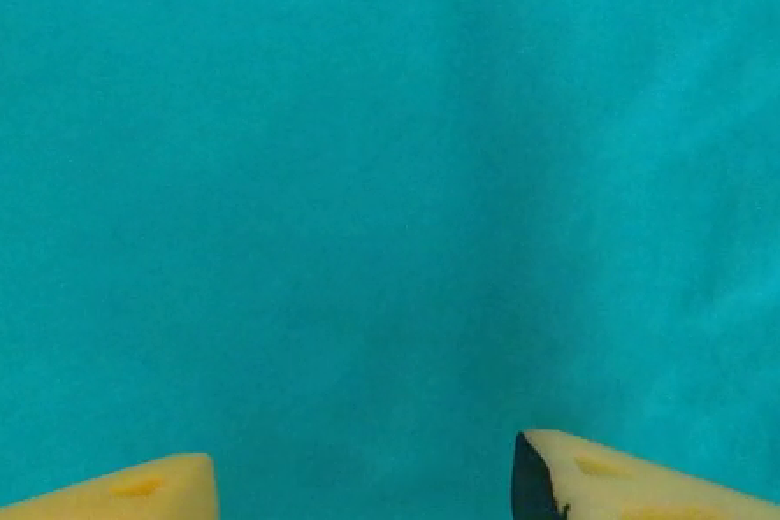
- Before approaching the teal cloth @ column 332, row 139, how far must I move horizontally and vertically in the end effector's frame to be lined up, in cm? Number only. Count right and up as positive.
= -0.5, 3.5
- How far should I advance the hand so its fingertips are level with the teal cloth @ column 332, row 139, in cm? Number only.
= 3.4
